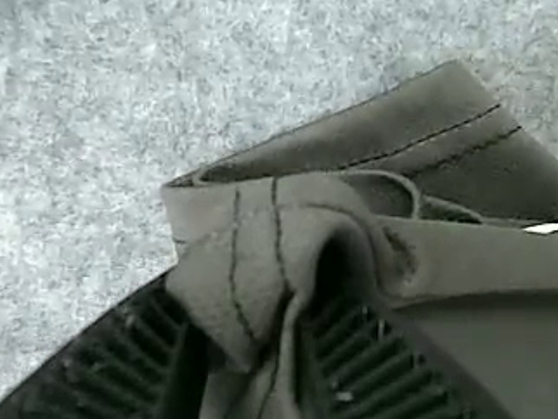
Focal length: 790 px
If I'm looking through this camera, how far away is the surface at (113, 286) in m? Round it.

It's about 0.18 m away.

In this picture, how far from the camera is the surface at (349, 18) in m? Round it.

Roughly 0.17 m.

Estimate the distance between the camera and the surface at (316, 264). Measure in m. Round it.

It's about 0.12 m away.

